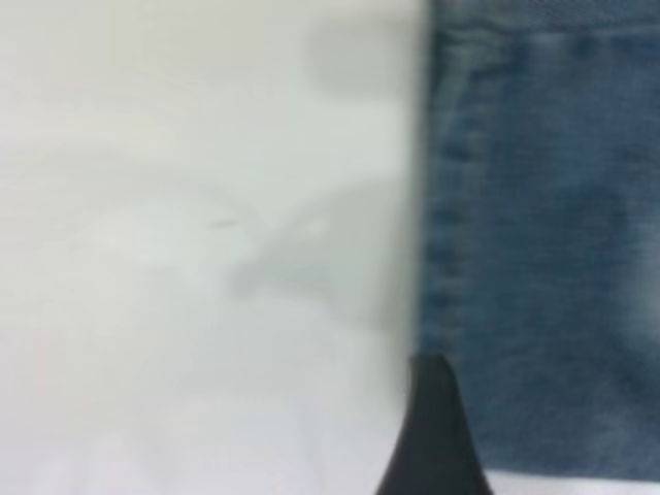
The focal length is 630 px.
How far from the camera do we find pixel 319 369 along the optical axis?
1.043ft

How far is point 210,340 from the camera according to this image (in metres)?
0.33

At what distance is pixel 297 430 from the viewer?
0.32 m

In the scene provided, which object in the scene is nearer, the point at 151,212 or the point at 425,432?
the point at 425,432

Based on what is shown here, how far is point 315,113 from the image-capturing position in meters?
0.31

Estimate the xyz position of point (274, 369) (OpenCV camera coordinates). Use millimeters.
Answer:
(-32, 59, 323)

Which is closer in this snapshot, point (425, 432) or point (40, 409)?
point (425, 432)

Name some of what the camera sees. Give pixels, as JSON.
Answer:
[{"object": "denim", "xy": [546, 259]}]

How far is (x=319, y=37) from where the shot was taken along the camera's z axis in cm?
31.3

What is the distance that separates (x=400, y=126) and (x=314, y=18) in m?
0.07

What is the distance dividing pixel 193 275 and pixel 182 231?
0.95 inches

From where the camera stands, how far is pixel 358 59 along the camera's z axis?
309 mm

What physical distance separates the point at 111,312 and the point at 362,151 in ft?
0.53

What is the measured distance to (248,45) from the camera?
32.2cm

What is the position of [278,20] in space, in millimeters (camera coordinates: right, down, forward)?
(-29, -118, 319)

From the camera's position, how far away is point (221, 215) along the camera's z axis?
1.072 feet

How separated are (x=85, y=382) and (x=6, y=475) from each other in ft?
0.26

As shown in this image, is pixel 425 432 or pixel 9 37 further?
pixel 9 37
